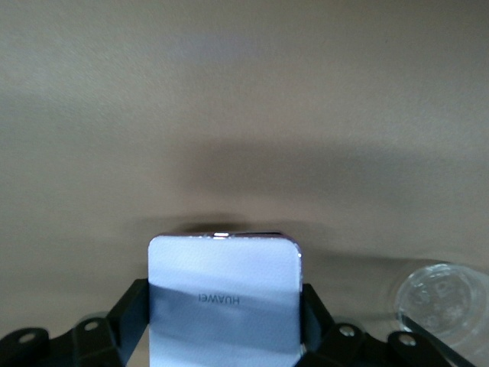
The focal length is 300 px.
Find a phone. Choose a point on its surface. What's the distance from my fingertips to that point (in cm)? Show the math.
Where the fingertips would meet: pixel (226, 292), depth ≈ 16.4 cm
Phone: pixel (225, 290), depth ≈ 13.5 cm
Ahead = object depth - fingertip depth = 13.5 - 16.4 = -2.9 cm
Right of the fingertips ≈ 0.1 cm
Down from the fingertips ≈ -1.1 cm
Straight-line distance = sqrt(ahead^2 + right^2 + down^2) = sqrt((-2.9)^2 + 0.1^2 + (-1.1)^2) = 3.1 cm
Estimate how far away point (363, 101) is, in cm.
16.7
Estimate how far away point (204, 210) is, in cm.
17.3
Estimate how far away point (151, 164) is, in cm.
16.6
